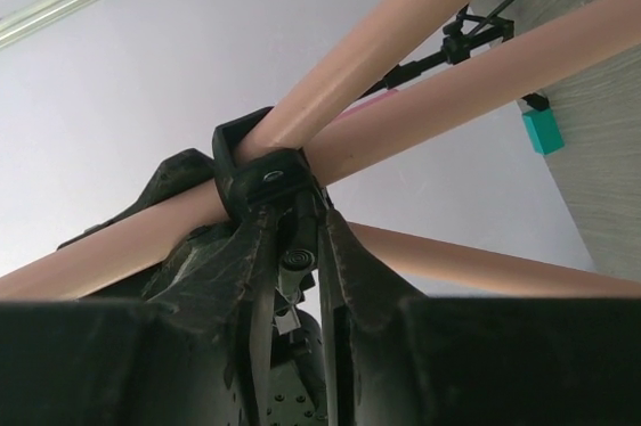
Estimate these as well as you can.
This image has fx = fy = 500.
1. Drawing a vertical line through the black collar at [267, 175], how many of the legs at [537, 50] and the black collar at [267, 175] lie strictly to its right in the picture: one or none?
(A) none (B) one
B
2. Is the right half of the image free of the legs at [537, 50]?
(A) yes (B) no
B
